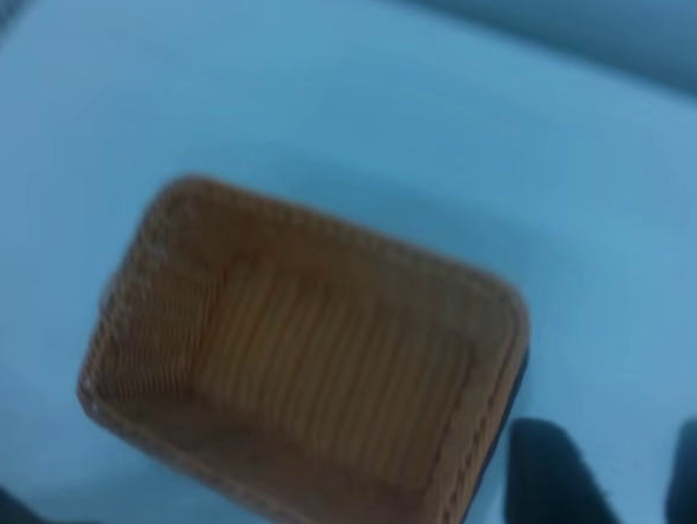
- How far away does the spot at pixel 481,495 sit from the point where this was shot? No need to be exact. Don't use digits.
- Fifty-four centimetres.
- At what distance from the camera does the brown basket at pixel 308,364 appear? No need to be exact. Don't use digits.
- Fifty-seven centimetres.
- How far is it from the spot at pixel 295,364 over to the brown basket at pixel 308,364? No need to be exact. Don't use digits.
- One centimetre.
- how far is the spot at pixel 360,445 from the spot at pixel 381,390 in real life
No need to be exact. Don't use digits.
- Four centimetres.
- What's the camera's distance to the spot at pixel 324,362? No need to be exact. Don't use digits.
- Fifty-six centimetres.
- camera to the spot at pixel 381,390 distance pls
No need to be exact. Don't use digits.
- Fifty-five centimetres.
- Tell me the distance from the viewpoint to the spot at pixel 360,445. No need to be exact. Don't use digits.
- Fifty-four centimetres.
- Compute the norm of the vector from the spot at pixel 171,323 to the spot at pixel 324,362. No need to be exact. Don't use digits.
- Twelve centimetres.
